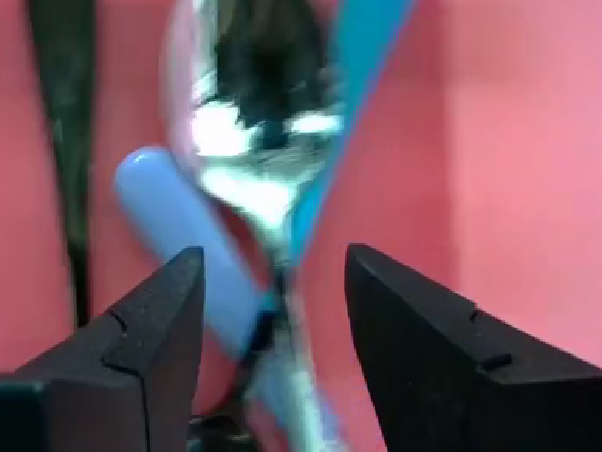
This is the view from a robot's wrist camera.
[INFO] the pink bin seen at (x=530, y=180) horizontal side vs hand: right
[INFO] TCP centering move for the spoon seen at (x=254, y=106) (centimeters; use signs: + is right and up): -0.5, 3.2
[INFO] axial distance tip to the spoon seen at (x=254, y=106) (centimeters): 1.5
[INFO] tool tip to the pink bin along axis (centimeters): 3.1
[INFO] required vertical TCP shift to the pink bin, wrist frame (centimeters; positive means up): 0.9
